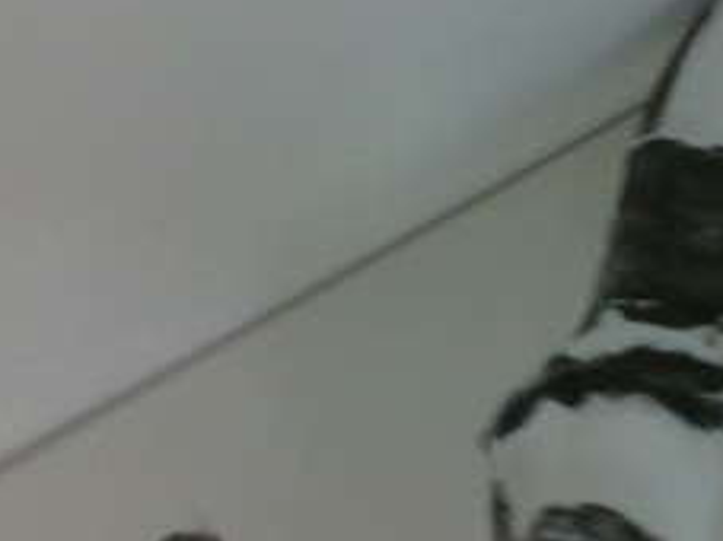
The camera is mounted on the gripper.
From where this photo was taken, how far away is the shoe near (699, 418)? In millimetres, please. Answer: about 201 millimetres
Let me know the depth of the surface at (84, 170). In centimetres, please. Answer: about 25.4 centimetres
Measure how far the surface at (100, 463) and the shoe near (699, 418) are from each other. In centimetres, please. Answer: about 16.3 centimetres
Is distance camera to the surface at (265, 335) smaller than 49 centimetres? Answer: yep
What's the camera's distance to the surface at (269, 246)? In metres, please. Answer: about 0.297 metres
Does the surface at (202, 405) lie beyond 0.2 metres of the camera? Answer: yep
